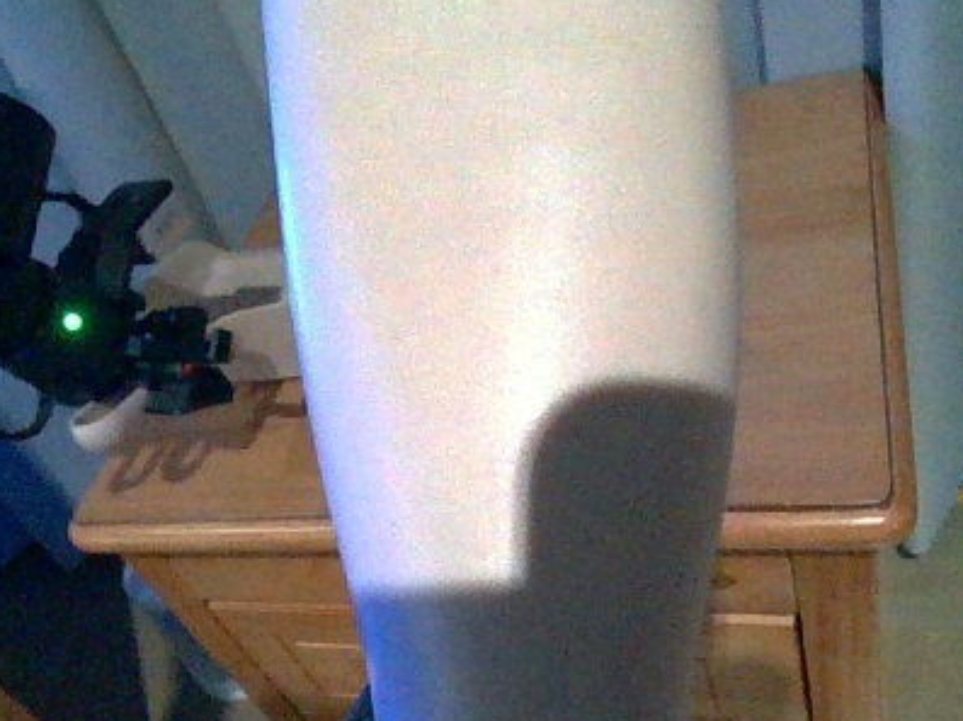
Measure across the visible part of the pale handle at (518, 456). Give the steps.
True size ≈ 3.1 cm
Edges: (325, 473), (731, 439)
Apparent size = sqrt((731 - 325)^2 + (473 - 439)^2) = 407 px
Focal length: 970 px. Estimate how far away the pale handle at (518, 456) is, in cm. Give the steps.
Depth = focal length * true size / apparent size = 970 * 3.1 / 407 = 7.4 cm
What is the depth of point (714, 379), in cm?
7.1
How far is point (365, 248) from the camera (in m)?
0.071
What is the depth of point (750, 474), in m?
0.456
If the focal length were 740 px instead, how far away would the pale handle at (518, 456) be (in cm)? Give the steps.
Depth = focal length * true size / apparent size = 740 * 3.1 / 407 = 5.6 cm
